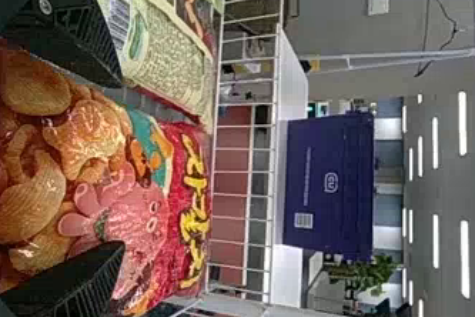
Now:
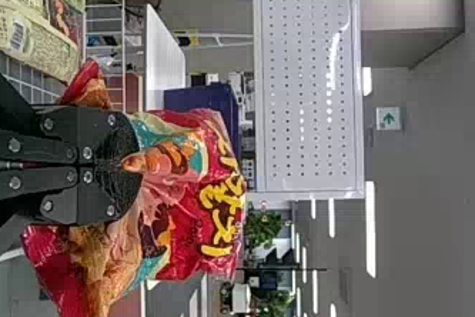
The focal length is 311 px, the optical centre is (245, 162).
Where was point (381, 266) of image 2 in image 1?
out of view
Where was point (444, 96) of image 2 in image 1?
out of view
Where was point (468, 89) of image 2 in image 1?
out of view
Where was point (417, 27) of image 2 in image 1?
out of view
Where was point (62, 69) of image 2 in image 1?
[193, 94]
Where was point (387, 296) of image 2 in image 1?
out of view
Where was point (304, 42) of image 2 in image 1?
out of view
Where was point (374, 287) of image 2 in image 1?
out of view
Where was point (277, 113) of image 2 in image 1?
out of view
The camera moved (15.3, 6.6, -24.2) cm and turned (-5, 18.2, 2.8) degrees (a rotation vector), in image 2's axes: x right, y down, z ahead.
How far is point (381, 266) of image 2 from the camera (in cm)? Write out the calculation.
Same point in image 1: out of view, so can't triangulate
Depth ≈ 376.7 cm
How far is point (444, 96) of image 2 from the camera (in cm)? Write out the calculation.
Same point in image 1: out of view, so can't triangulate
Depth ≈ 243.8 cm
